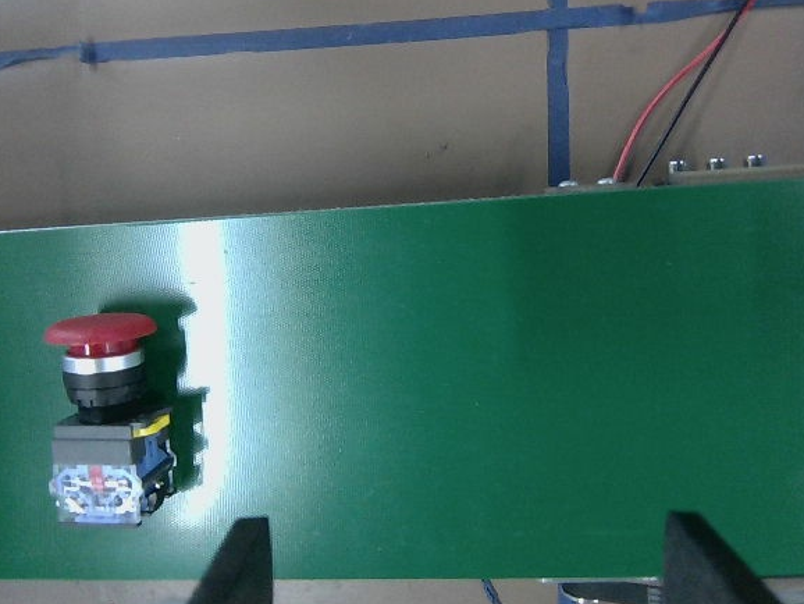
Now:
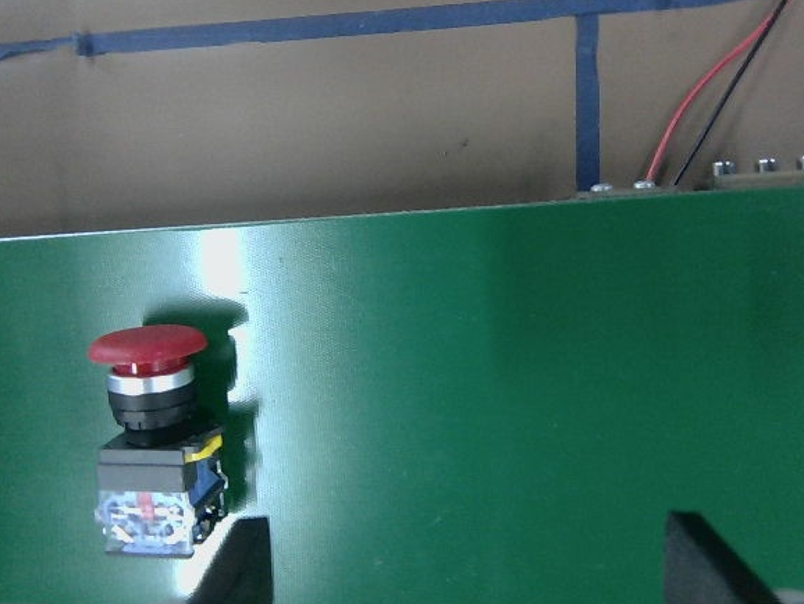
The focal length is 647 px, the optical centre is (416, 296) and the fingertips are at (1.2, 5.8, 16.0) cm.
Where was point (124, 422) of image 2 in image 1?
[77, 400]
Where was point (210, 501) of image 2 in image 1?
[159, 477]
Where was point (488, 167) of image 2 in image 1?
[467, 169]
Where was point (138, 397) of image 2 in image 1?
[90, 376]
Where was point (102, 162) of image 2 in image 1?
[101, 162]
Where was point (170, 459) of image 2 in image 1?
[119, 434]
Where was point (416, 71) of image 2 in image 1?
[400, 80]
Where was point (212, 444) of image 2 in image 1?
[159, 422]
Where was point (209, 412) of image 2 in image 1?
[159, 394]
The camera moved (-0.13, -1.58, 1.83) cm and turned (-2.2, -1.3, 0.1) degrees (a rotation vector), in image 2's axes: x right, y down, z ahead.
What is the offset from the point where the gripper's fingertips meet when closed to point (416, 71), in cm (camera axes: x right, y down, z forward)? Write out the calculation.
In image 1: (400, 80)
Lens distortion: small
With the camera's turn undone = (400, 80) rotated by (2.2, 1.3, -0.1) degrees = (414, 52)
Parallax in y = 52 - 71 = -19 px
Pixels from centre = 52 - 296 = -244 px
Depth = (focal length × move down - pixels from centre × move ahead) / parallax = (647 × (-1.58) - (-244) × 1.83) / (-19) = (-1022.26 - (-446.52)) / (-19) = -575.74 / (-19) = 30.3 cm
Right of the camera = (x - centre x) × depth / focal length = (416 - 416) × 30.3 / 647 = 0.0 cm
Down from the camera = (y - centre y) × depth / focal length = (71 - 296) × 30.3 / 647 = -10.5 cm
From the fingertips = (right, down, depth) - fingertips = (0.0, -10.5, 30.3) - (1.2, 5.8, 16.0) = (-1.2, -16.3, 14.3) cm
Would the fingertips close on that exact spot? no
